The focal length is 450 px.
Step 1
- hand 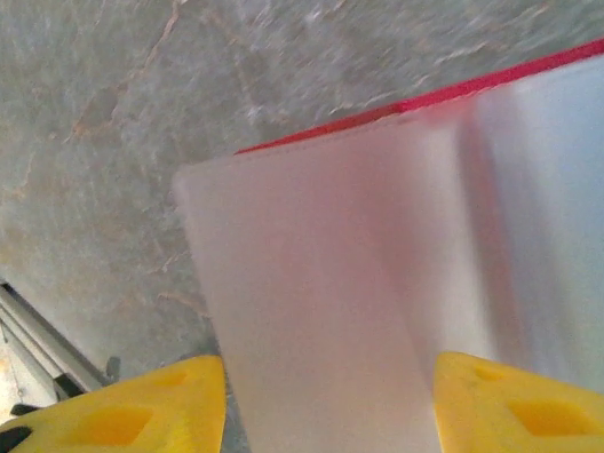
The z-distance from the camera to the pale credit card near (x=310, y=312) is 148 millimetres.
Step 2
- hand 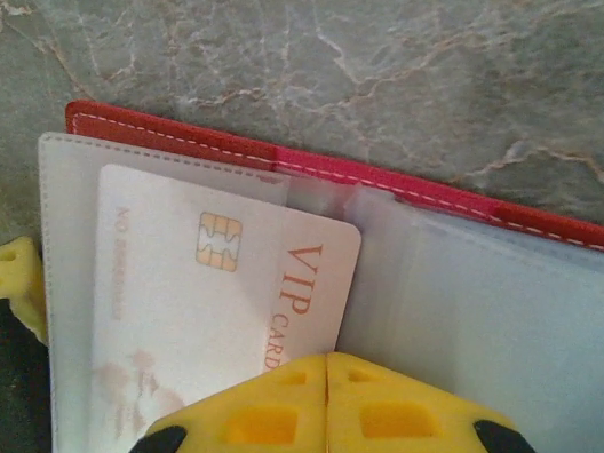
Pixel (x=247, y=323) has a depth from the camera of 98 millimetres.
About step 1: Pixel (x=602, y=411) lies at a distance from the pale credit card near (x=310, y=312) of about 93 millimetres.
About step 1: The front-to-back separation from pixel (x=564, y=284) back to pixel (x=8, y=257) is 371 millimetres.
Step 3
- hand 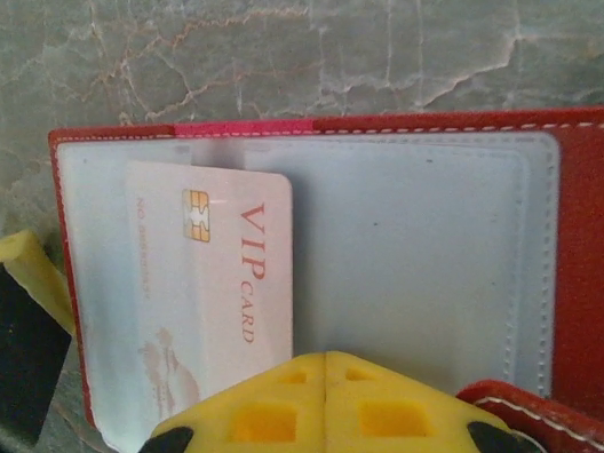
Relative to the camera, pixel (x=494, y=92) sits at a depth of 72 millimetres.
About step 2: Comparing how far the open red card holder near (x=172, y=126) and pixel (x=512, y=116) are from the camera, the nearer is pixel (x=512, y=116).
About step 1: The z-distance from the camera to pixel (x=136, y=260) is 244 millimetres.
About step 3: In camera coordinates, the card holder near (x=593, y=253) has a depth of 65 millimetres.
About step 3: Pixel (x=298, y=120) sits 93 millimetres from the camera.
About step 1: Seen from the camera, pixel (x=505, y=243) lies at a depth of 96 millimetres.
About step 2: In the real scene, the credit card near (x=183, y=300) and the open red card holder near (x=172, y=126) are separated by 40 millimetres, point to point.
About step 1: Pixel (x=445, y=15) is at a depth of 94 millimetres.
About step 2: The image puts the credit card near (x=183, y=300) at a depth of 103 millimetres.
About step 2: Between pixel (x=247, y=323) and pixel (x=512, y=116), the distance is 66 millimetres.
